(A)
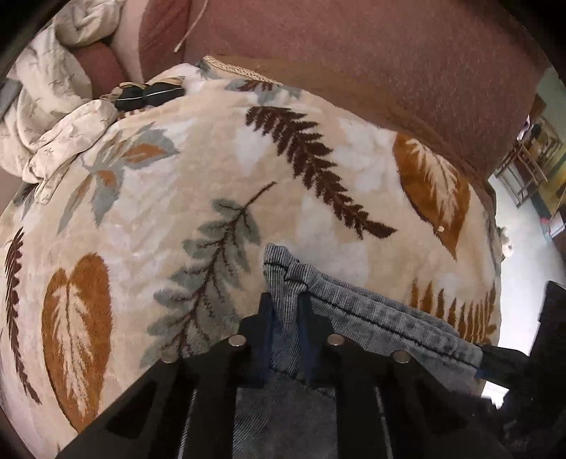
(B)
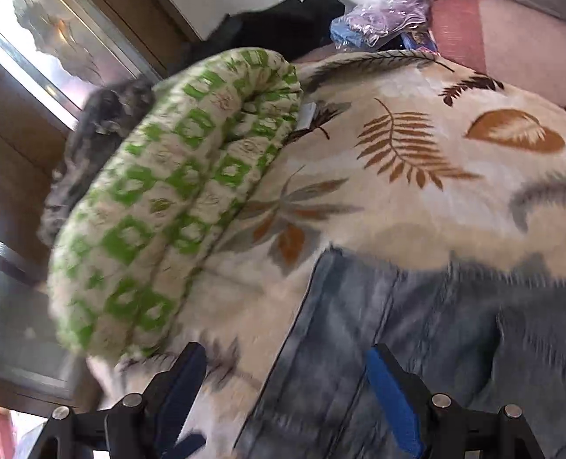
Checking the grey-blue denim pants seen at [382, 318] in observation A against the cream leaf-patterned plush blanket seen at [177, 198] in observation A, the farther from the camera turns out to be the cream leaf-patterned plush blanket.
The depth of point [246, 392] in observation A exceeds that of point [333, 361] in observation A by 3.8 centimetres.
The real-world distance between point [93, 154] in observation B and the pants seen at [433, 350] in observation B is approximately 40.9 centimetres.
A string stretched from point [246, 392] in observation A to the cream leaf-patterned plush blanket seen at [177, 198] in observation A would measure 16.1 centimetres.
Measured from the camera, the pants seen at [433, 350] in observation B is 14.4 centimetres away.
